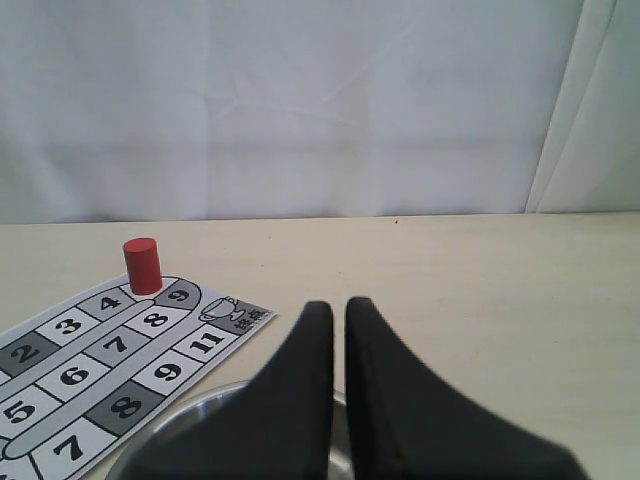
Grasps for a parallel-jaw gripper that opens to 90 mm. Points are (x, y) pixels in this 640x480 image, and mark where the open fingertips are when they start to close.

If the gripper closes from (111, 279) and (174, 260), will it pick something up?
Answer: Yes

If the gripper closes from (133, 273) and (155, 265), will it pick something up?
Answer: No

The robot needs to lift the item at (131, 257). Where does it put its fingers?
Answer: [[116, 274], [169, 264]]

